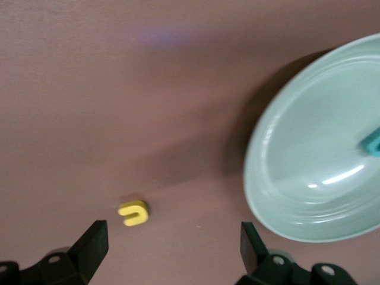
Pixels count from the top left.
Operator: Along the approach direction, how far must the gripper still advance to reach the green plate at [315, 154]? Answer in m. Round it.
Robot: 0.05
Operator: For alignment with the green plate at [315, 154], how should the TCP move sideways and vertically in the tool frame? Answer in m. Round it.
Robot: right 0.13 and up 0.04
